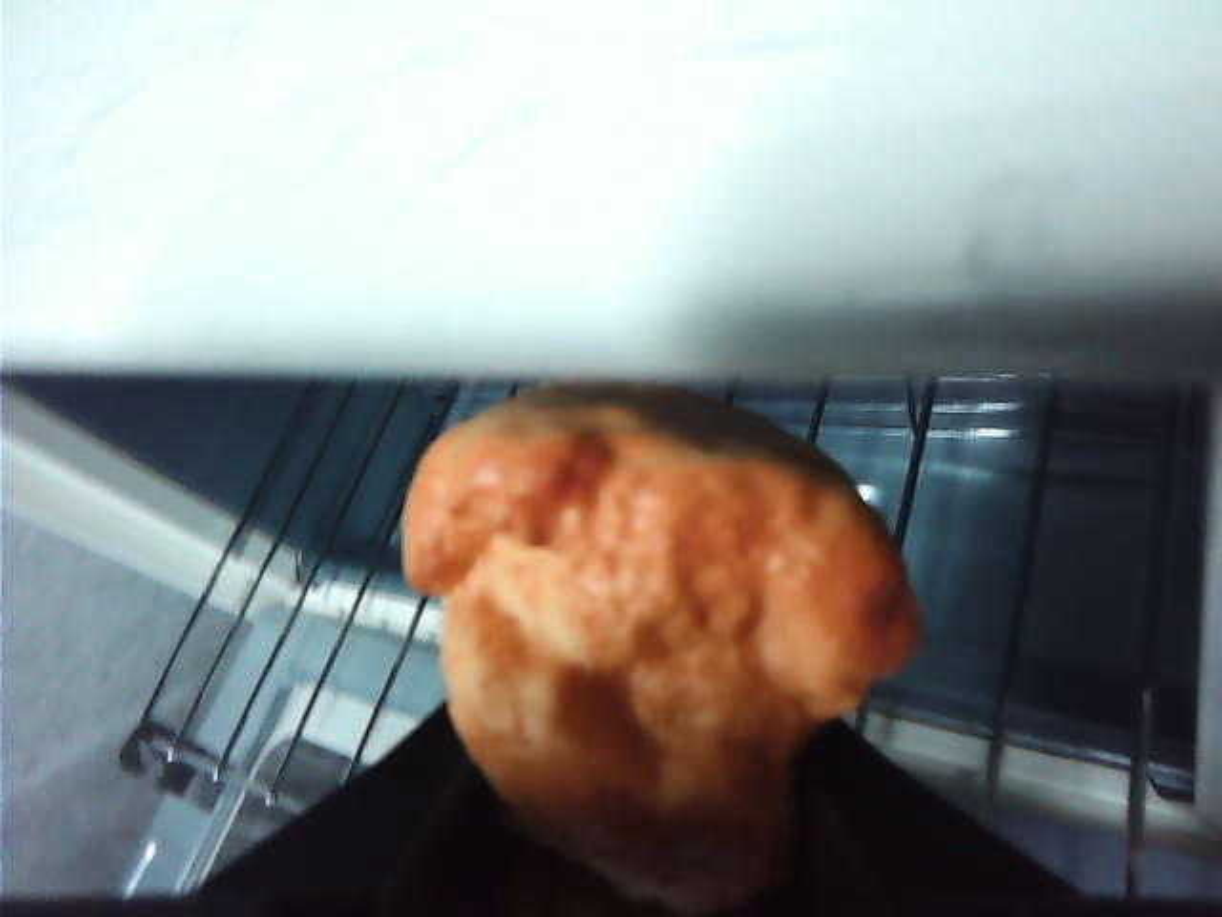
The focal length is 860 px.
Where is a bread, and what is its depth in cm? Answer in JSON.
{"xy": [673, 583], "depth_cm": 7.3}
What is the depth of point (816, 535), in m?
0.075
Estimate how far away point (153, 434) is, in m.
0.255
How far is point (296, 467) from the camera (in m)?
0.299
